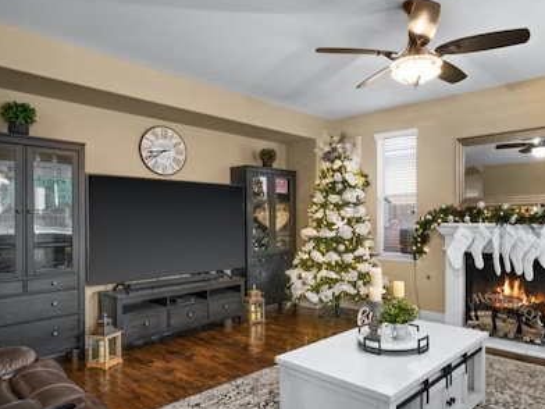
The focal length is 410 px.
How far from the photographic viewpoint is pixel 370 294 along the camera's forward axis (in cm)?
268

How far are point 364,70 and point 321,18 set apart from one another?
113 cm

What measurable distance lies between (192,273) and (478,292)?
3.34 metres

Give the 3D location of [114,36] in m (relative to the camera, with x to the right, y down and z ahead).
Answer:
(-1.24, -1.35, 3.58)

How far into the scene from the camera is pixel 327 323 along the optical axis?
5.09m

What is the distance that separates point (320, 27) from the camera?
10.4 feet

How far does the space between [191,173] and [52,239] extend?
5.92 feet

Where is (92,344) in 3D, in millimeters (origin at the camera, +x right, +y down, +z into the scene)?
(-1581, 1256, 3960)

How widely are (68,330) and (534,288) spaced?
4.64 m

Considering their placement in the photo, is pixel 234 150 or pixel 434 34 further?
pixel 234 150

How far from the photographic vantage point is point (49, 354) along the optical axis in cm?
398

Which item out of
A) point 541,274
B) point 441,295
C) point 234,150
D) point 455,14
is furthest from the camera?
point 234,150

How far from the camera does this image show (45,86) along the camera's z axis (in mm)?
3985

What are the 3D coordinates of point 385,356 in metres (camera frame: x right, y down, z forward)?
(0.69, 0.92, 2.42)

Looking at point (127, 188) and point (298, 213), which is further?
point (298, 213)

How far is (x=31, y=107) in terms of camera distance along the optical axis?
12.9 ft

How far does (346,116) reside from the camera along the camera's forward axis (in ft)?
19.2

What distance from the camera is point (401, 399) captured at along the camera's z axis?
2.00 m

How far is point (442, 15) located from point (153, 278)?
12.6ft

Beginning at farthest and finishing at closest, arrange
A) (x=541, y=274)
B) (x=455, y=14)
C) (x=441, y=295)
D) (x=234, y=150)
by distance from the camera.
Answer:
(x=234, y=150) > (x=441, y=295) > (x=541, y=274) > (x=455, y=14)

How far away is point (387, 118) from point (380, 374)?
4045 mm

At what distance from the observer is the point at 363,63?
385 cm
